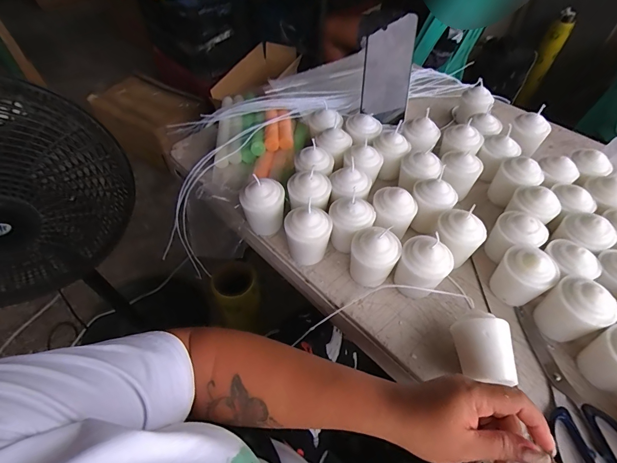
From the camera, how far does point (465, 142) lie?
521 millimetres

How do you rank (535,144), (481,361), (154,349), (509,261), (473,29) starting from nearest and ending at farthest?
(154,349)
(481,361)
(509,261)
(535,144)
(473,29)

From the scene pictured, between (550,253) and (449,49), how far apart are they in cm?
113.7

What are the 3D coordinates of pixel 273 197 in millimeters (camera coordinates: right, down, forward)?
(-44, -43, 434)

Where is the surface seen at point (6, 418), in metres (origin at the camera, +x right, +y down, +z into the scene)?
(-0.164, 0.101, 0.185)

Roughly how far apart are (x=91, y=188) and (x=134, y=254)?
811mm

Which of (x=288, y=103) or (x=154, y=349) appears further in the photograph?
(x=288, y=103)

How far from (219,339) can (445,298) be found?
0.27 meters

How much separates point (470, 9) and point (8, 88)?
131.9cm

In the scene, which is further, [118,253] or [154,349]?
[118,253]

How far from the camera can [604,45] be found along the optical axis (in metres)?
1.67

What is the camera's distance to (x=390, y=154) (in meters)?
0.52

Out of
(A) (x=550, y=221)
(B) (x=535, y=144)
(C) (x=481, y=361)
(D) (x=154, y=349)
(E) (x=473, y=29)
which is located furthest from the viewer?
(E) (x=473, y=29)

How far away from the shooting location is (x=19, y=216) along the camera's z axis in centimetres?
54.3

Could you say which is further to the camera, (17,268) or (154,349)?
(17,268)

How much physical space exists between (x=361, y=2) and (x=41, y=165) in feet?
4.46

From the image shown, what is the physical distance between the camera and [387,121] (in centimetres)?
58.8

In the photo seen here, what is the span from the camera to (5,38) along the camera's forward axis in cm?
149.2

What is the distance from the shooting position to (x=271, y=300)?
4.754ft

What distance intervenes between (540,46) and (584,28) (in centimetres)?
20.1

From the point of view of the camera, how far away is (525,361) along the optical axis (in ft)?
1.24

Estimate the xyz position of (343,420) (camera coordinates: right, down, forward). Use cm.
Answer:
(3.0, 16.4, 29.7)

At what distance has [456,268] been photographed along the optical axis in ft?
1.47
